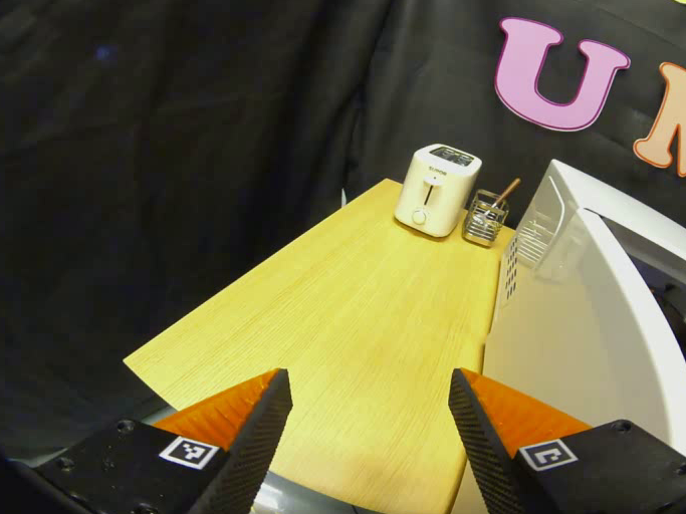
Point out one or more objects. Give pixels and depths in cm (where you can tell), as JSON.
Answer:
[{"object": "toaster", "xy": [437, 189], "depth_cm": 55.5}, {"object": "small glass holder", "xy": [485, 217]}, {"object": "table", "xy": [355, 319], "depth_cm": 40.2}]

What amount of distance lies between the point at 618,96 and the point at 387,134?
0.624 m

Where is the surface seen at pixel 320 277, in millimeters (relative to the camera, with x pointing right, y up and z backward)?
(-32, -33, -456)

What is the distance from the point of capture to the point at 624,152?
0.487m

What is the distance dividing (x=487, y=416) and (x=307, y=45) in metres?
0.712

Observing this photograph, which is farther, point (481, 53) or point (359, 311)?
point (481, 53)

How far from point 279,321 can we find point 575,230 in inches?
13.60

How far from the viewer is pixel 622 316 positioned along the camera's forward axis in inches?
5.42

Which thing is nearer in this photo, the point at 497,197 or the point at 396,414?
the point at 396,414

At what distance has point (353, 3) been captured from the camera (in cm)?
53.2

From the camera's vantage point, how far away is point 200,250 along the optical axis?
1.875 ft

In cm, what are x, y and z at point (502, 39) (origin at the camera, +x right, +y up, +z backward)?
(37.5, 59.8, -53.4)

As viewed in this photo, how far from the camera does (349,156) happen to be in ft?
2.906

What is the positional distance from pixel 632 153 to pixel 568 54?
304 mm

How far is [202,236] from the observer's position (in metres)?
0.560

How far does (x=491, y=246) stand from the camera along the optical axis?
635 mm

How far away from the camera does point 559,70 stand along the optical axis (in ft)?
1.612

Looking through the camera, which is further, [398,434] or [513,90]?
[513,90]
